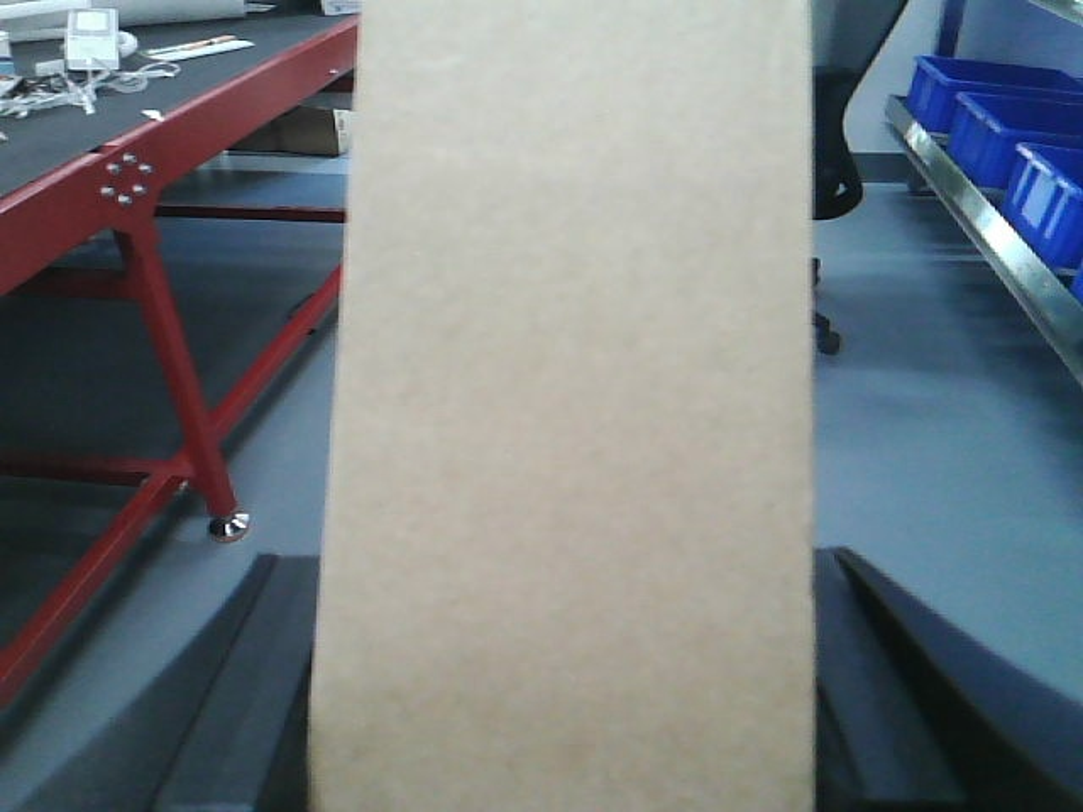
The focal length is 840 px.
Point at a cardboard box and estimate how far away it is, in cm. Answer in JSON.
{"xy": [567, 339], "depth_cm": 7.8}
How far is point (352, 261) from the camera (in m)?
0.079
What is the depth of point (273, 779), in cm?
6.8
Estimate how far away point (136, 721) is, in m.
0.072
